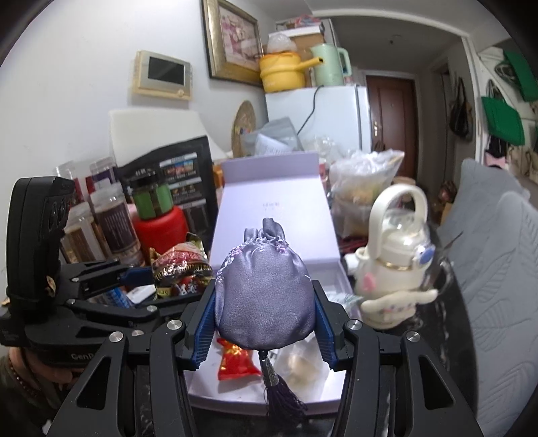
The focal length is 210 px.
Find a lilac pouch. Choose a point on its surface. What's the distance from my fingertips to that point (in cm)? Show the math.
Where the fingertips would meet: pixel (266, 286), depth ≈ 12.9 cm
Lilac pouch: pixel (264, 291), depth ≈ 9.4 cm
Ahead = object depth - fingertip depth = 9.4 - 12.9 = -3.5 cm
Right of the fingertips ≈ -0.1 cm
Down from the fingertips ≈ -0.7 cm
Distance = sqrt(ahead^2 + right^2 + down^2) = sqrt((-3.5)^2 + (-0.1)^2 + (-0.7)^2) = 3.6 cm
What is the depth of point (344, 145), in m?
0.870
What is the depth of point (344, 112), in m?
0.794
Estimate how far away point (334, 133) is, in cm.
86.0
